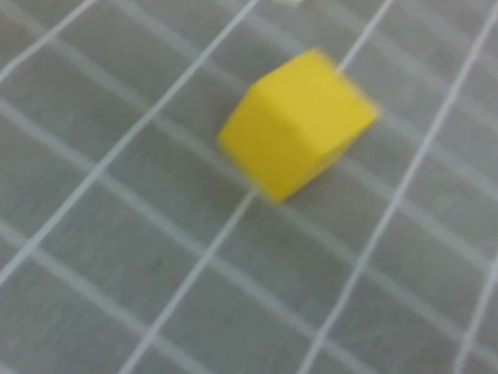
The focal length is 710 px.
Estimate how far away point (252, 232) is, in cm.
26.0
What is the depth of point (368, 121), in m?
0.253
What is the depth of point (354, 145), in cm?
29.5
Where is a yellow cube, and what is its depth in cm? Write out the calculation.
Position in the image: (294, 122)
Opposite edges: (246, 170), (342, 75)
Apparent size = sqrt((342 - 246)**2 + (170 - 75)**2) = 135 px
Real size ~ 4.7 cm
Depth = focal length * real size / apparent size = 710 * 4.7 / 135 = 24.7 cm
